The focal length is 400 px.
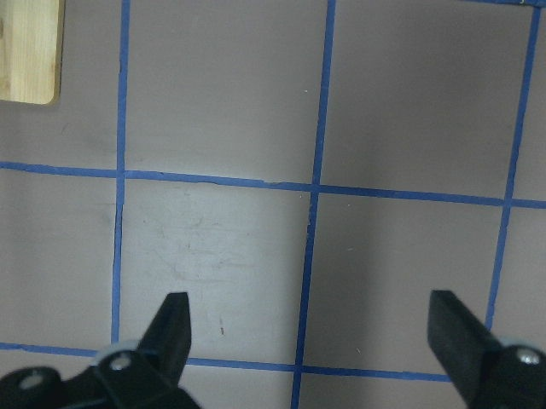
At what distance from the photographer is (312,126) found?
479mm

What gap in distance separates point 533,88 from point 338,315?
0.365m

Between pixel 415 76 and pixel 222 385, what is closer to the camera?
pixel 415 76

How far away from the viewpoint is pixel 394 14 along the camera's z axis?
0.461 meters

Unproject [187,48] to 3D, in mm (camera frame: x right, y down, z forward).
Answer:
(-108, -180, 466)

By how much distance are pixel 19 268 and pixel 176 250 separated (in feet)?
0.662

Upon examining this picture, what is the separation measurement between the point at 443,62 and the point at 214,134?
0.284m

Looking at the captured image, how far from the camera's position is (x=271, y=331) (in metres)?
0.517

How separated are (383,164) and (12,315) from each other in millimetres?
510

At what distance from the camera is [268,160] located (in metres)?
0.485

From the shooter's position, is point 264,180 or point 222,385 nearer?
point 264,180

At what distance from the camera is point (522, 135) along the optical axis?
18.98 inches

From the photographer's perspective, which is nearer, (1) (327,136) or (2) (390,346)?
(1) (327,136)

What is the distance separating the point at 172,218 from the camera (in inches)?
19.49

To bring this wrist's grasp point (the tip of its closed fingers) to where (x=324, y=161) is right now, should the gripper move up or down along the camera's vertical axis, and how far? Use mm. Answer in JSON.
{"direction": "up", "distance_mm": 89}

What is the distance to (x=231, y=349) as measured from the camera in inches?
20.49

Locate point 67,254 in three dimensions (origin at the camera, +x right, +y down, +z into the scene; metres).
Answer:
(-0.267, 0.065, 0.501)

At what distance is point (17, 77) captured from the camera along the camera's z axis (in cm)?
46.5

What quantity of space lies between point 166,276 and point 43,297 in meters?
0.162

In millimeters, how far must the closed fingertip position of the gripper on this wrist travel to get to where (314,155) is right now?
341

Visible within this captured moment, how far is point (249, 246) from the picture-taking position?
50.0 cm

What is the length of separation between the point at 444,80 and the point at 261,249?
0.982 ft

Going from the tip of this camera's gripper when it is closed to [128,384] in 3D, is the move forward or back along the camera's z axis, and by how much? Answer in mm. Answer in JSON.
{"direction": "back", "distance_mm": 69}

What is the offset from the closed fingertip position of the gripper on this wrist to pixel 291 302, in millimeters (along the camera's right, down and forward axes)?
(3, 90, 352)

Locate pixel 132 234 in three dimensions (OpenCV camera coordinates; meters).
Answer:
(-0.184, 0.040, 0.498)
